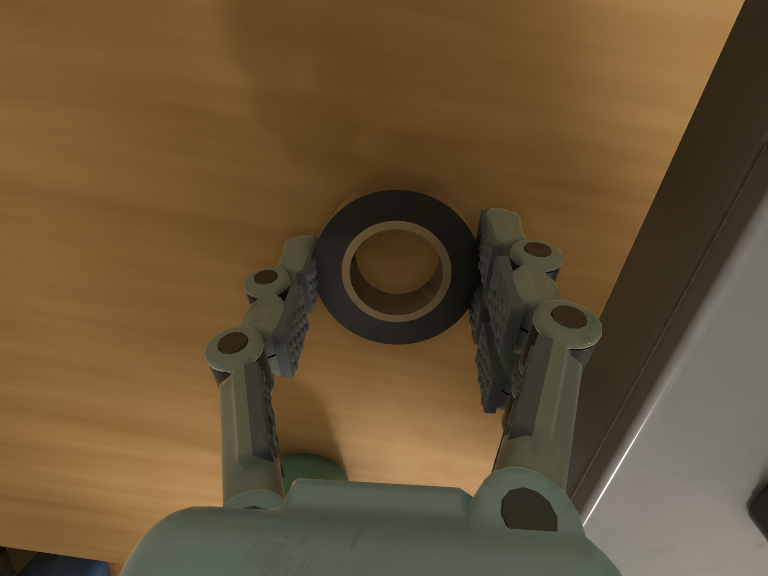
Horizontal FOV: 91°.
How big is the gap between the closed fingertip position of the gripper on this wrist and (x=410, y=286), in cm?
6.0

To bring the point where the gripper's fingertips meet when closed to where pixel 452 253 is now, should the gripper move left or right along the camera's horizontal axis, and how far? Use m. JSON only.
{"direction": "right", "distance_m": 0.020}

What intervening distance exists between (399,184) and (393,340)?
61 mm

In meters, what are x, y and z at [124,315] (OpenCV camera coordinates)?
(-0.152, 0.016, 0.221)

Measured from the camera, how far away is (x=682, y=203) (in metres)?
0.241

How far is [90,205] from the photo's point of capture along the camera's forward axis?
19.4 centimetres

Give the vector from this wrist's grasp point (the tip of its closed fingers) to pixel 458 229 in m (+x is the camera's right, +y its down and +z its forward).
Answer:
(0.021, -0.013, -0.013)

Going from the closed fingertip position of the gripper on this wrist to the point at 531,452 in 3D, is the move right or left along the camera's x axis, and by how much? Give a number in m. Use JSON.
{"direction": "right", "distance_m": 0.021}

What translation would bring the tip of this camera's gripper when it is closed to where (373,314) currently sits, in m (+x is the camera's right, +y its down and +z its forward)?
(-0.009, 0.018, 0.003)

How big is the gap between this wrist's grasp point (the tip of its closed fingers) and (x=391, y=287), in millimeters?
60

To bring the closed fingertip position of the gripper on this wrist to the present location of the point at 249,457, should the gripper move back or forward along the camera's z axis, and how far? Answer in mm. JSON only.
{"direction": "back", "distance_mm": 69}

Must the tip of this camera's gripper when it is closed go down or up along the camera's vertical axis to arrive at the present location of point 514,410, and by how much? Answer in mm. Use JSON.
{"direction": "down", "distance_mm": 30}

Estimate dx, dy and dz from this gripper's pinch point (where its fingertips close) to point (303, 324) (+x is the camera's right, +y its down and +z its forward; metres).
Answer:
(-0.032, 0.020, -0.020)

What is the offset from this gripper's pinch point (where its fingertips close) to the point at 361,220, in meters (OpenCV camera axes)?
(-0.013, -0.016, -0.013)

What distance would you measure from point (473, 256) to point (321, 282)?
0.057m

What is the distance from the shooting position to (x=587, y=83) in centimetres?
16.0

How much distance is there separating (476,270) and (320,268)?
5.8cm

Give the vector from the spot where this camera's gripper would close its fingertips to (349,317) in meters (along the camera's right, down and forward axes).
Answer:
(-0.018, 0.019, 0.004)

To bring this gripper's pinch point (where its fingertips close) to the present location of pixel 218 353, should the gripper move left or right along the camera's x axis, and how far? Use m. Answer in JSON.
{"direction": "left", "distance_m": 0.047}

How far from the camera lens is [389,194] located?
0.420 feet
